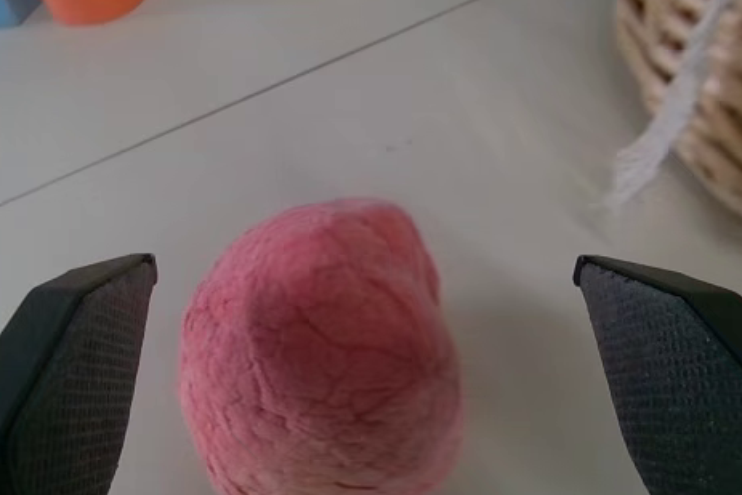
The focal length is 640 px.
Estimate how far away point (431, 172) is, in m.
0.208
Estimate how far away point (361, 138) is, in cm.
22.3
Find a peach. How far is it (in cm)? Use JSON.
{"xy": [319, 366], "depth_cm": 11.1}
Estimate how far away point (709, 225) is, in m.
0.179
